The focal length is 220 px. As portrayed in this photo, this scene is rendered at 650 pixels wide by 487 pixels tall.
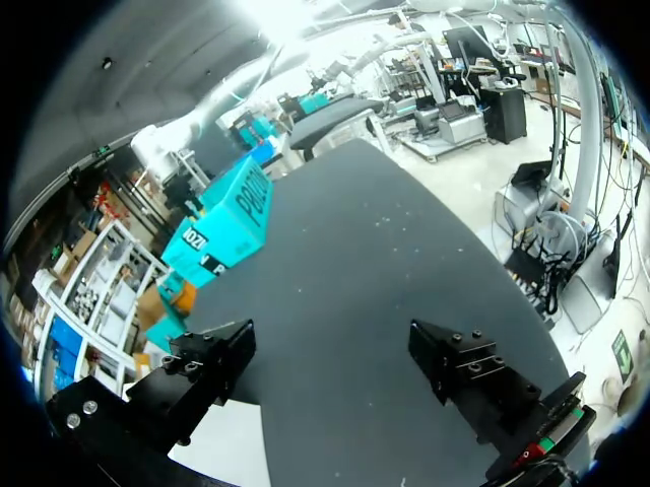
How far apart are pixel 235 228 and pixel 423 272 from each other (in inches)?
16.21

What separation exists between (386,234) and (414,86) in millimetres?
4246

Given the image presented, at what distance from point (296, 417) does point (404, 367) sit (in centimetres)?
15.3

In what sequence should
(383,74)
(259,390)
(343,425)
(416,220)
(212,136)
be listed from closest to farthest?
(343,425) < (259,390) < (416,220) < (212,136) < (383,74)

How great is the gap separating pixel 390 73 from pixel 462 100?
1.855m

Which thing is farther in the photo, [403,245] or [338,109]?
[338,109]

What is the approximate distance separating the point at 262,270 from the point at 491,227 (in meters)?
1.113

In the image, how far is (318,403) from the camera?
0.217m

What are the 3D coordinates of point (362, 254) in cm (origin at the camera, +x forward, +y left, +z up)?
(35.0, -5.0, -0.7)

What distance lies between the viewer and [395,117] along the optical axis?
2648 mm

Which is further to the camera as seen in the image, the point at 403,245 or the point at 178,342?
the point at 403,245

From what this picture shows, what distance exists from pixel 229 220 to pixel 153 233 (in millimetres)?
3314

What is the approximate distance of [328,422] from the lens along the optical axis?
193mm

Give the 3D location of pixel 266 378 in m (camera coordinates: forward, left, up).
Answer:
(0.272, 0.098, -0.196)

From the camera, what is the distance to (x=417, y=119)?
1.931m

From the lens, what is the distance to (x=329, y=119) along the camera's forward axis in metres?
1.363

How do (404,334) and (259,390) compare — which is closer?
(404,334)

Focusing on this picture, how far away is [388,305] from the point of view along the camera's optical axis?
10.50 inches

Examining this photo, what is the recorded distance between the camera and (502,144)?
1377 mm

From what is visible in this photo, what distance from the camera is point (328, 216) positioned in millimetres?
471

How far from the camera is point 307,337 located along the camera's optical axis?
29.3 cm

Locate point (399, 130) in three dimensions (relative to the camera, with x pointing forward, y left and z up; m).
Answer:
(2.387, -0.888, 1.554)

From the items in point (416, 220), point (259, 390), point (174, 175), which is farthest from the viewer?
point (174, 175)
